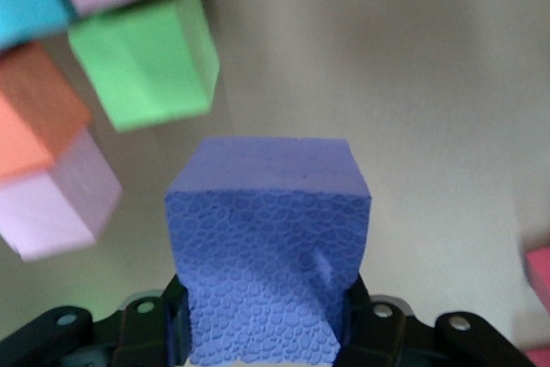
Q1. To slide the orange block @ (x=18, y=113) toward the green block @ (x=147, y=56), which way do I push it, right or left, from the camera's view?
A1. right

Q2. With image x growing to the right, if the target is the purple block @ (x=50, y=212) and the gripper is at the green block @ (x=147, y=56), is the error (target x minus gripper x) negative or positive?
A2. negative

